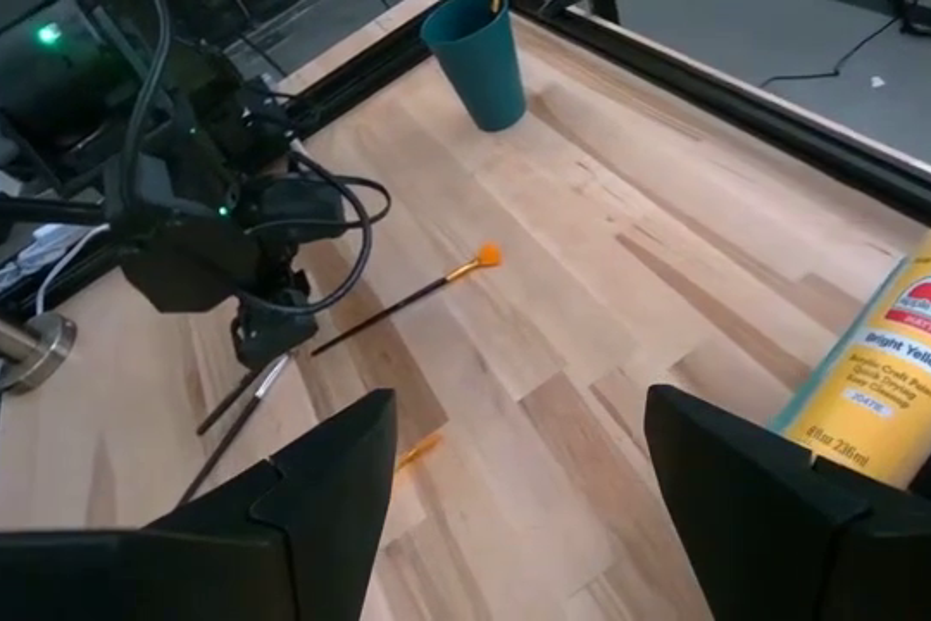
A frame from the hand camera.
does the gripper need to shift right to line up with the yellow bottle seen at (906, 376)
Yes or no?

Yes

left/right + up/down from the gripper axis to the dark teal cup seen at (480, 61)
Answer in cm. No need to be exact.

1 centimetre left; 9 centimetres up

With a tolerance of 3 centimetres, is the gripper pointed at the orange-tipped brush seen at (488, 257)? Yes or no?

No

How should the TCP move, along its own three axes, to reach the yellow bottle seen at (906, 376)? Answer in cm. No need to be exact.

16 centimetres right, then 5 centimetres down, then 11 centimetres forward

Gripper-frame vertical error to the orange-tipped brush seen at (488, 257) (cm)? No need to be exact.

7 centimetres down

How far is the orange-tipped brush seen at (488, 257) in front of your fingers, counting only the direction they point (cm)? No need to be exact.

35 centimetres

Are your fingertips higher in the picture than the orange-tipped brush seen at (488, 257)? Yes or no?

No

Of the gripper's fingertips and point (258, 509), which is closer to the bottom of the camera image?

Point (258, 509)

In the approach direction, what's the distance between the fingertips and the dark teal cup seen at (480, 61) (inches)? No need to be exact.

17 inches

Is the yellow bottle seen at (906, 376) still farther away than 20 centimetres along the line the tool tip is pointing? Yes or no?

No

